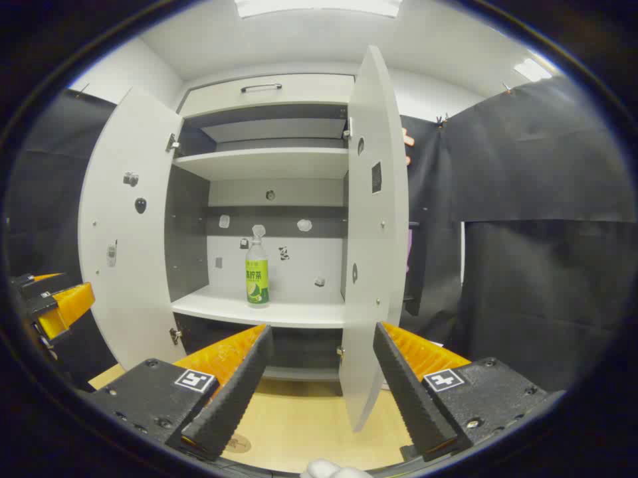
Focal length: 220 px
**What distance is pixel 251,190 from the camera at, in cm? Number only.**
67.8

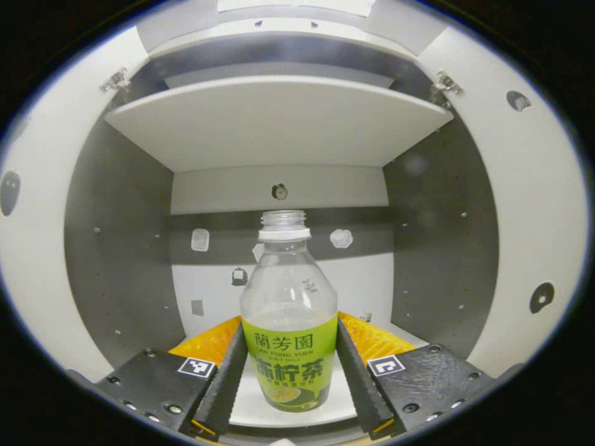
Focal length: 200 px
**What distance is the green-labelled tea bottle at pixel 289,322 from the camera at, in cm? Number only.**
8.7

